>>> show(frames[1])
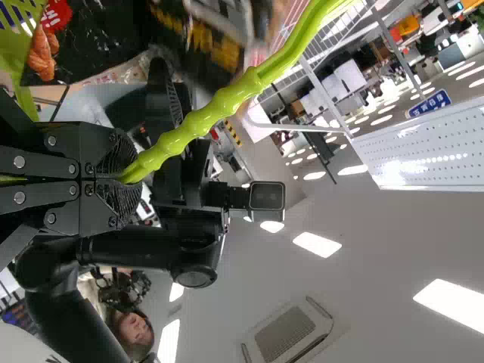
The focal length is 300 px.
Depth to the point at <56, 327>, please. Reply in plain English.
The depth of the point at <56, 327> is 0.498 m.

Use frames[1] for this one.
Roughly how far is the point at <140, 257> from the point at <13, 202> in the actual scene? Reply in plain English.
A string stretched from the point at <140, 257> to the point at <13, 202> would measure 0.373 m.

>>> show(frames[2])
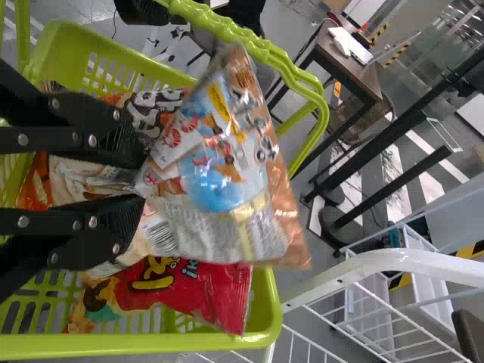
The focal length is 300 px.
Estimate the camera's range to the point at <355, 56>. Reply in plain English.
From the look of it, the point at <355, 56> is 1.332 m from the camera.

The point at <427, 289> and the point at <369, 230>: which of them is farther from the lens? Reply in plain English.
Depth comparison of the point at <427, 289> and the point at <369, 230>: the farther is the point at <369, 230>.

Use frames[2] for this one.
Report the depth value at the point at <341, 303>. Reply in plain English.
The camera is separated from the point at <341, 303> by 1.718 m.

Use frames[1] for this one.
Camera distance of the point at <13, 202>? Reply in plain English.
The point at <13, 202> has a depth from the camera of 0.111 m.

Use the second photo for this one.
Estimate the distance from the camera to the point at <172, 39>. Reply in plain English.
The camera depth at the point at <172, 39> is 1.468 m.

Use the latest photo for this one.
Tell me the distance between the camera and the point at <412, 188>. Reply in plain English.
The picture puts the point at <412, 188> at a depth of 3.531 m.

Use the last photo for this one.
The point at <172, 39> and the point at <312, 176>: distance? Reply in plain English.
The real-world distance between the point at <172, 39> and the point at <312, 176> is approximately 1.479 m.

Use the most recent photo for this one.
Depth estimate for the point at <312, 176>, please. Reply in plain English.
The z-distance from the camera to the point at <312, 176> is 2.426 m.

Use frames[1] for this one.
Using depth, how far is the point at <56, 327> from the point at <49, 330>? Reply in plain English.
The vector from the point at <56, 327> to the point at <49, 330> has a length of 0.014 m.

